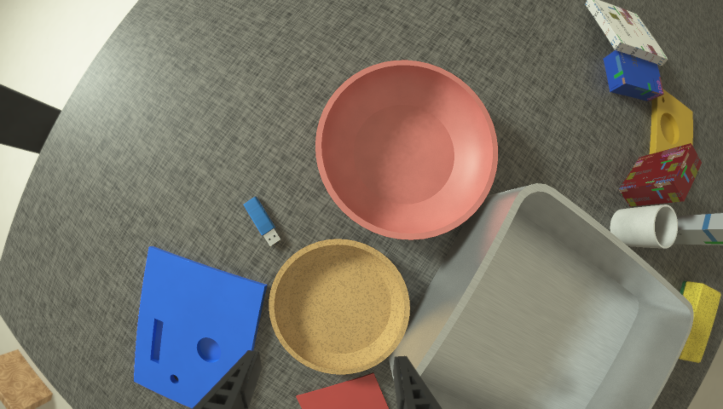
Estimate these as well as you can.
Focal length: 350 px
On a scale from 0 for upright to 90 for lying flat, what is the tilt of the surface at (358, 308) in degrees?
90 deg
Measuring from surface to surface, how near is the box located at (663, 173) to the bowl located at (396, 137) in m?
0.174 m
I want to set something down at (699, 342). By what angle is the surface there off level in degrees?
0 deg
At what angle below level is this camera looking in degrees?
86 deg
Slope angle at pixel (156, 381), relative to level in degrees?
0 deg
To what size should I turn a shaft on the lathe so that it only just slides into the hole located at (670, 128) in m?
0.042 m
